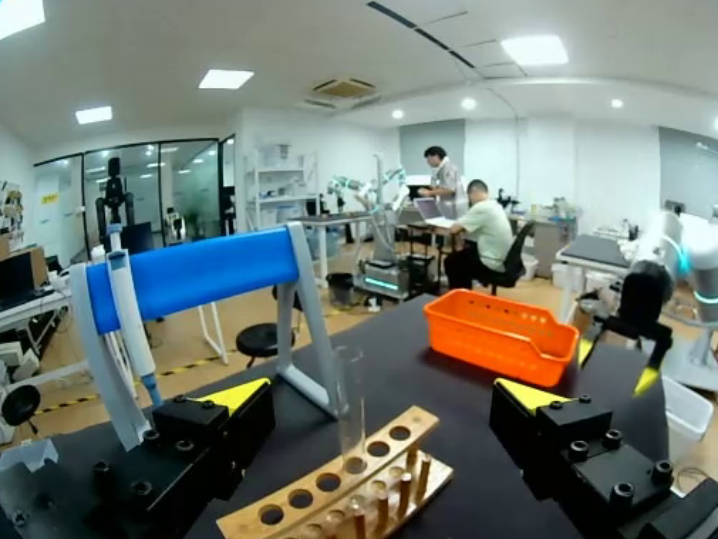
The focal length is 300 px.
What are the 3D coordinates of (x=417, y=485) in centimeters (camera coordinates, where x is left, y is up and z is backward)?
(-5.9, -23.6, -26.4)

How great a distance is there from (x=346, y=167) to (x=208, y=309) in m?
3.958

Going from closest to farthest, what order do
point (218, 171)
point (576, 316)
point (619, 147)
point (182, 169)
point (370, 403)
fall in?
point (370, 403) < point (576, 316) < point (619, 147) < point (182, 169) < point (218, 171)

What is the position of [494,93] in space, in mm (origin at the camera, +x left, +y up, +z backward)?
(-1839, 2485, -3388)

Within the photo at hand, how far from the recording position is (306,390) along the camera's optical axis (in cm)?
45.0

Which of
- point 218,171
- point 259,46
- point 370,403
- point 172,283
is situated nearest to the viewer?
point 172,283

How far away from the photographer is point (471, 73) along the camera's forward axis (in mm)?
2999

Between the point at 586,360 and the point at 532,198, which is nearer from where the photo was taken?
the point at 586,360

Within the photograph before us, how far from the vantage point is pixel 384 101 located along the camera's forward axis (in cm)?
416.4

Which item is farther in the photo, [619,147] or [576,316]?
[619,147]

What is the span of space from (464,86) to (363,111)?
200.2cm

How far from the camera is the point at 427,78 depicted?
336.7 centimetres

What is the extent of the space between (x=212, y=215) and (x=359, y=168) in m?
3.075

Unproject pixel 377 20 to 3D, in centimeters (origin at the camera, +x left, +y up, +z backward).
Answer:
(-11.5, 218.9, -198.2)

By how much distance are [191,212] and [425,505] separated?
597.4 centimetres

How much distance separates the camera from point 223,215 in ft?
17.936

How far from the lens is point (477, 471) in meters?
0.285

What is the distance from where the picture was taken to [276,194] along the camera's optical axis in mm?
4727

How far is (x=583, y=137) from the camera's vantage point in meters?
3.527

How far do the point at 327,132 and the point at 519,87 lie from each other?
3.485 m

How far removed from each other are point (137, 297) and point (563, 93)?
451.7cm

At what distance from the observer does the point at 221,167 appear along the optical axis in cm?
527.7
